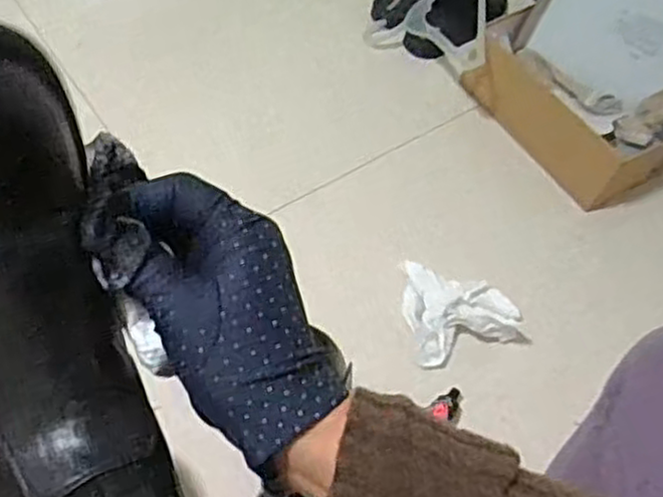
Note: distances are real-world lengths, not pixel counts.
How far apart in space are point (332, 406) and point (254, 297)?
0.172ft

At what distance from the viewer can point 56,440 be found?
288 mm

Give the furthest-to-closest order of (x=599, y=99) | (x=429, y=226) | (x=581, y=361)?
1. (x=599, y=99)
2. (x=429, y=226)
3. (x=581, y=361)

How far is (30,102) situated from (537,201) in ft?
3.371

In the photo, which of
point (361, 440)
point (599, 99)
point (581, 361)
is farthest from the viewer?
point (599, 99)

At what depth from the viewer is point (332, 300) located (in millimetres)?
1014

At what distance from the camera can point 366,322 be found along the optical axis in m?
1.011

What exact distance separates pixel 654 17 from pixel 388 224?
0.533 metres

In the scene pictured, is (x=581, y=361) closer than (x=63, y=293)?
No

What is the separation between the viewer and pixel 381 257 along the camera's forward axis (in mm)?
1078

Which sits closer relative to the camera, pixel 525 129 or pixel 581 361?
pixel 581 361

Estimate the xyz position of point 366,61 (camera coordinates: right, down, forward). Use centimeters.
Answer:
(5.4, -32.1, 128.5)

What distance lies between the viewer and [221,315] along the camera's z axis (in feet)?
0.959

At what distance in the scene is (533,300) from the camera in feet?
3.624

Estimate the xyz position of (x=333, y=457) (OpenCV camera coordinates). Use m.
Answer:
(-0.001, 0.080, 0.292)

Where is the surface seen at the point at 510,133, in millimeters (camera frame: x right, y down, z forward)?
(283, -189, 1252)

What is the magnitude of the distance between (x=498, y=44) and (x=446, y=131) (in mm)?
185

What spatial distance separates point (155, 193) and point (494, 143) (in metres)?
0.989

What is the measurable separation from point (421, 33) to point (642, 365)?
2.931 feet

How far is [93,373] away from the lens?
29.7 centimetres

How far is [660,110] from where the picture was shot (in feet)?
4.043

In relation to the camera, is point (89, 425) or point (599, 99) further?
point (599, 99)

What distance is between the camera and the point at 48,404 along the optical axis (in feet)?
0.962
